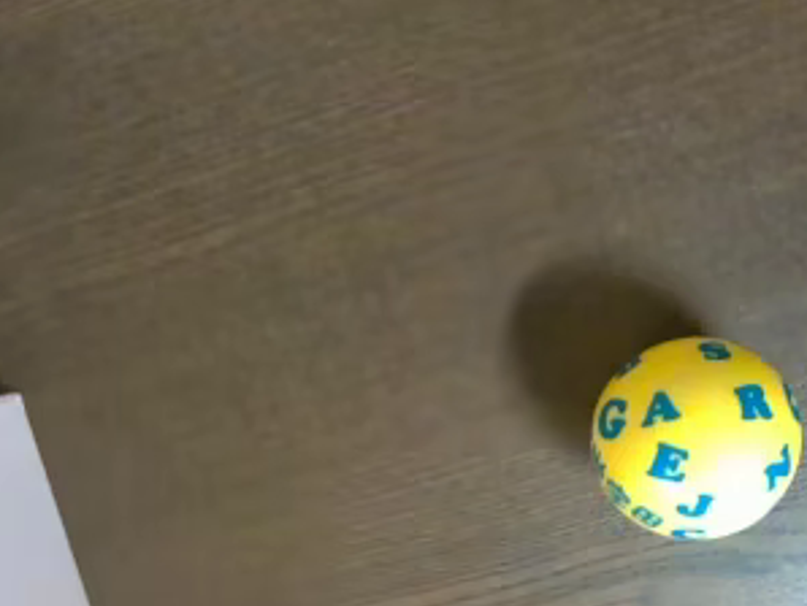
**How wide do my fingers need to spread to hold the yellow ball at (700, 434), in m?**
approx. 0.061 m

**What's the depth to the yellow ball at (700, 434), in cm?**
approx. 26.1 cm

